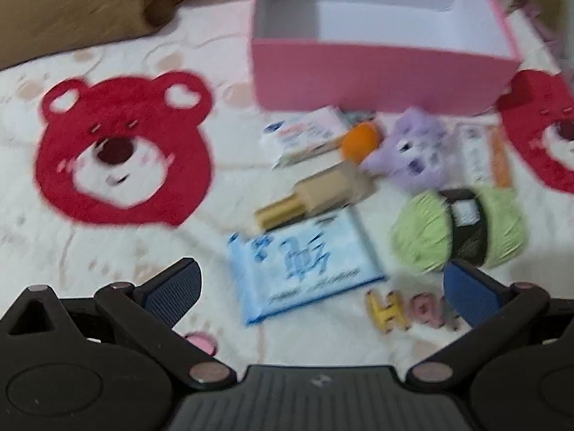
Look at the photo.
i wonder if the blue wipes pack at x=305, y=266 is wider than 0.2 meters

No.

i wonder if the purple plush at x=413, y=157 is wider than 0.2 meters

No.

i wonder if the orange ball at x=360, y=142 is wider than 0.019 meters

Yes.

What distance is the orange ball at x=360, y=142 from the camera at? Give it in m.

Approximately 0.388 meters.

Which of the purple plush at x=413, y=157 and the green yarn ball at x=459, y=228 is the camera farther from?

The purple plush.

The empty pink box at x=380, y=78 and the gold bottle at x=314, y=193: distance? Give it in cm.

Approximately 13.8 centimeters.

